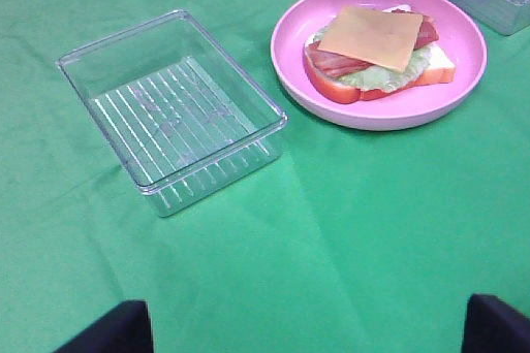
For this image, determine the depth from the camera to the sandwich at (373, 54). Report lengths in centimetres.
Approx. 49.3cm
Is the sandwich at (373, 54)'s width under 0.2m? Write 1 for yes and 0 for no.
1
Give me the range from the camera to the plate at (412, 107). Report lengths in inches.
Approx. 19.2in
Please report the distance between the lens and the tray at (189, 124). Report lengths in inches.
Approx. 19.1in
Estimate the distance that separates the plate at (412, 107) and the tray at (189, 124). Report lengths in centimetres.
Approx. 21.4cm
